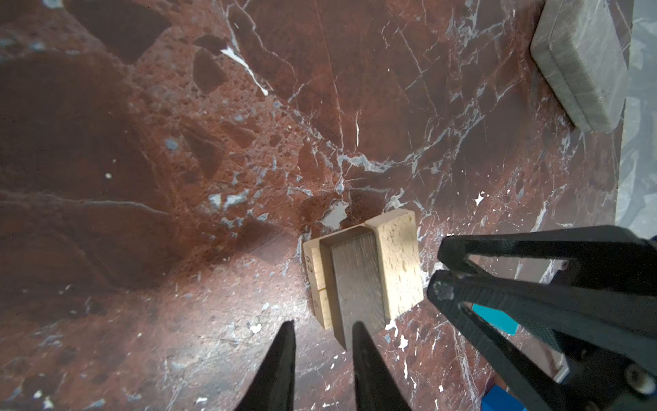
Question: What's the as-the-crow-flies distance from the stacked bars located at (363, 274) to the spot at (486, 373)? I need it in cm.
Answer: About 25.3 centimeters

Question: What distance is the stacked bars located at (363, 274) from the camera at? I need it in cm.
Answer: About 12.9 centimeters

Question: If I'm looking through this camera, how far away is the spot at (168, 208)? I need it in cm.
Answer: About 10.9 centimeters

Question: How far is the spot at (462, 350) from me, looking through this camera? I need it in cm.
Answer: About 23.5 centimeters

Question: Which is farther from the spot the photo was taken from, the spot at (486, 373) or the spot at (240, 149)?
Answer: The spot at (486, 373)

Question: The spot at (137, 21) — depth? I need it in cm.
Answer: About 9.7 centimeters

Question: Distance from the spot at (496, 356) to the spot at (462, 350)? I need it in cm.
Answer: About 16.6 centimeters

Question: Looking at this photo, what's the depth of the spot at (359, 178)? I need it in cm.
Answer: About 15.7 centimeters

